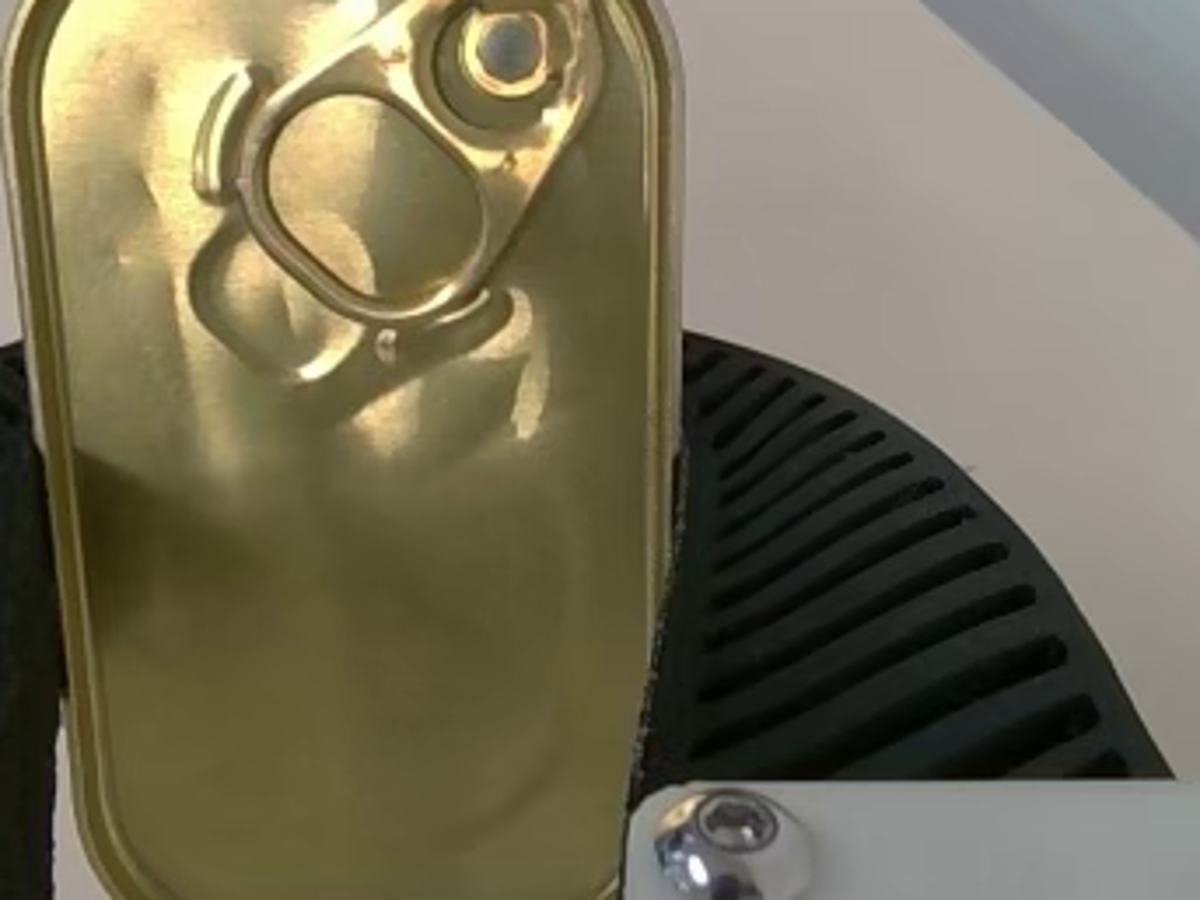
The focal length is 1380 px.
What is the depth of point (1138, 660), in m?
0.260
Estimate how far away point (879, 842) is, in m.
0.063
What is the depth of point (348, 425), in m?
0.105
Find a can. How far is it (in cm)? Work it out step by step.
Pixel: (341, 134)
Edge pixels: (36, 423), (673, 423)
Apparent span = 673 - 36 = 637 px
True span ≈ 4.8 cm
Depth = focal length × true span / apparent span = 1380 × 4.8 / 637 = 10.4 cm
